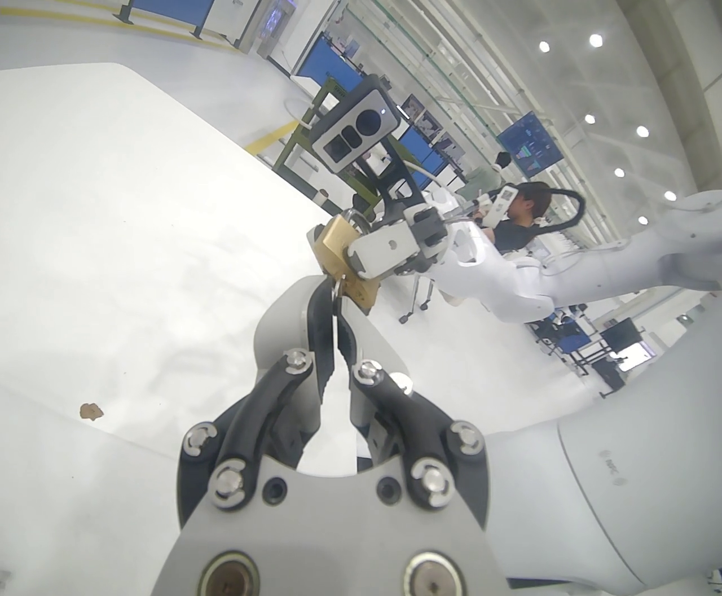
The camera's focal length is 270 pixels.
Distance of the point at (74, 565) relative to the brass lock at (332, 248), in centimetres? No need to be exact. approximately 22 cm
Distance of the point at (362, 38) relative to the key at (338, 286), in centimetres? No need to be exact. approximately 584 cm
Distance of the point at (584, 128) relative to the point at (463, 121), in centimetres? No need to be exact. approximately 190 cm
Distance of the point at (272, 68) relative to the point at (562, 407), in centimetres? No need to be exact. approximately 681 cm
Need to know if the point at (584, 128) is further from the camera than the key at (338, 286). yes
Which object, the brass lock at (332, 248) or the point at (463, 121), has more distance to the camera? the point at (463, 121)
